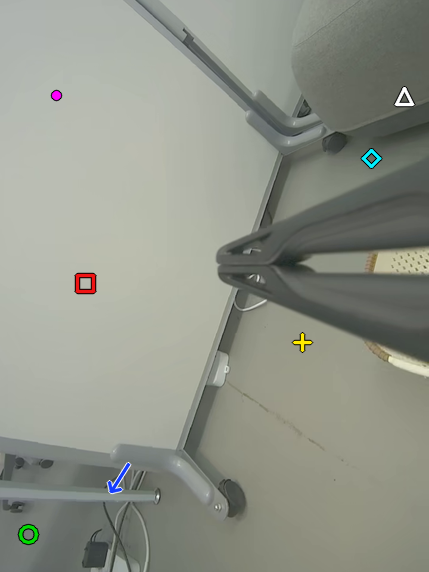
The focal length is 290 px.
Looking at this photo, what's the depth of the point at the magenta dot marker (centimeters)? 55.1
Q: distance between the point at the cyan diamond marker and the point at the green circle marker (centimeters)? 233.2
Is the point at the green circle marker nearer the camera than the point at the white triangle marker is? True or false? false
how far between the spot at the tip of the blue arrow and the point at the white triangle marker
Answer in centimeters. 116.9
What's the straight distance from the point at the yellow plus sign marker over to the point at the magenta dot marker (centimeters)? 76.3
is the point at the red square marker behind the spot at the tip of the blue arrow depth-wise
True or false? false
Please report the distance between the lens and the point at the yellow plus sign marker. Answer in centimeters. 69.5
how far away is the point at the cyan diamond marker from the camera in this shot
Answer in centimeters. 72.4
